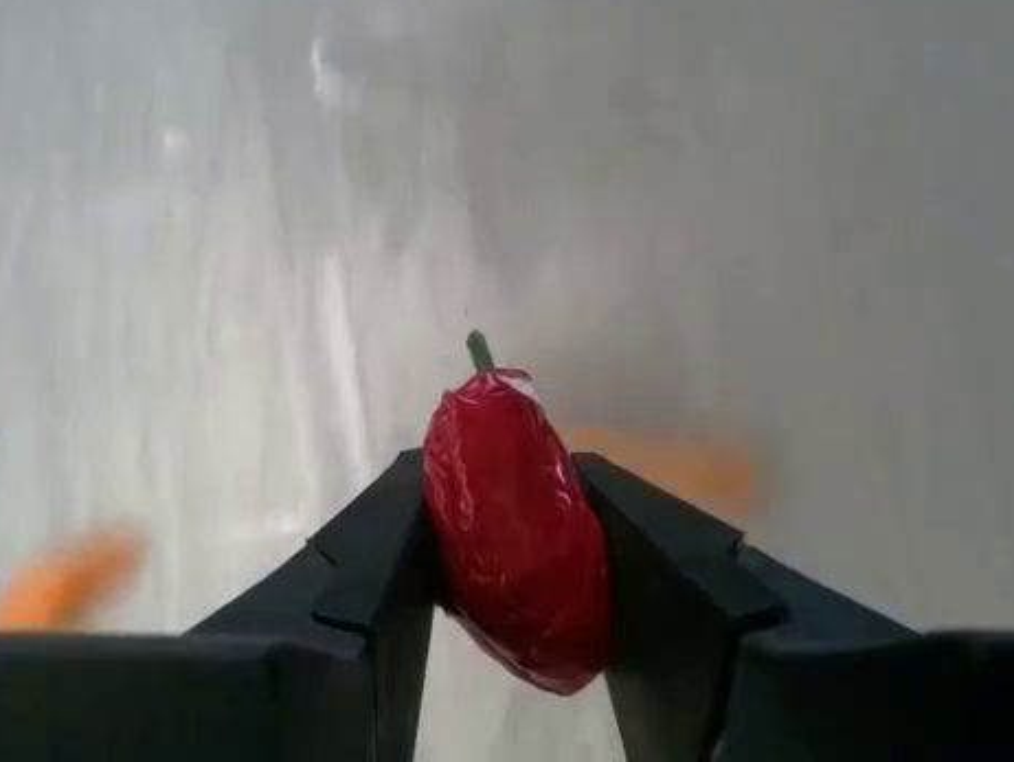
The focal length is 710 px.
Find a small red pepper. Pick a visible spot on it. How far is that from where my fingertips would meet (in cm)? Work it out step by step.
Where the fingertips would meet: at (504, 497), depth ≈ 11.0 cm
Small red pepper: at (512, 517), depth ≈ 8.3 cm
Forward = object depth − fingertip depth = 8.3 − 11.0 = -2.7 cm
Right of the fingertips ≈ -0.1 cm
Down from the fingertips ≈ -0.2 cm
Straight-line distance = √(forward² + right² + down²) = √((-2.7)² + (-0.1)² + (-0.2)²) = 2.7 cm
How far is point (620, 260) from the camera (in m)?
0.176
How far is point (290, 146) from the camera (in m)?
0.192
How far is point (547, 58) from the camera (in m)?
0.181
